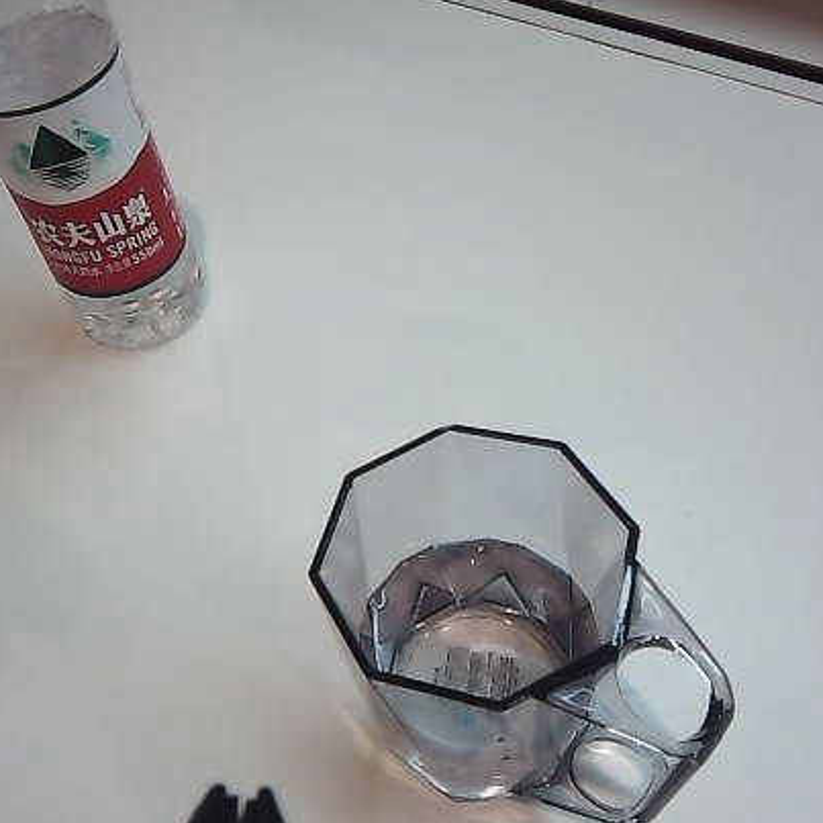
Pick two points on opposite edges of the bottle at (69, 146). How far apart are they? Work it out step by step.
Physical size ~ 5.9 cm
Endpoints: (0, 174), (144, 117)
Apparent size = sqrt((144 - 0)**2 + (174 - 117)**2) = 155 px
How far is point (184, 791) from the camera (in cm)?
30.8
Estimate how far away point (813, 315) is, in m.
0.387
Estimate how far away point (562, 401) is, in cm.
37.9
